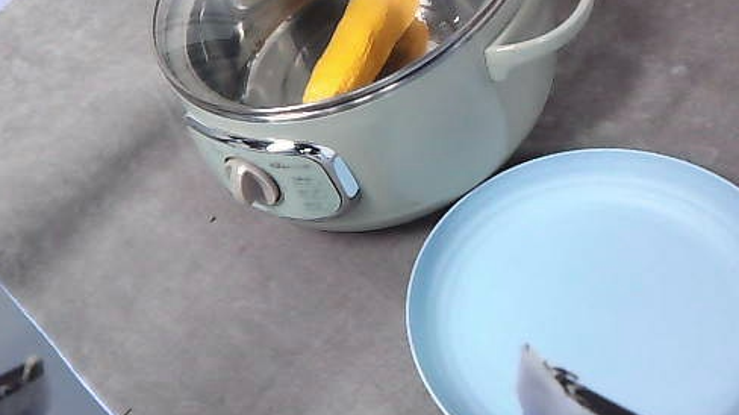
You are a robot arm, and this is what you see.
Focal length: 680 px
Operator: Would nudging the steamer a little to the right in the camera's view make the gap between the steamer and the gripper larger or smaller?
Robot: larger
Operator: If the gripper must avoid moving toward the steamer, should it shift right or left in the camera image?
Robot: left
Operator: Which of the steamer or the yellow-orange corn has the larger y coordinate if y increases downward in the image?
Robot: the steamer
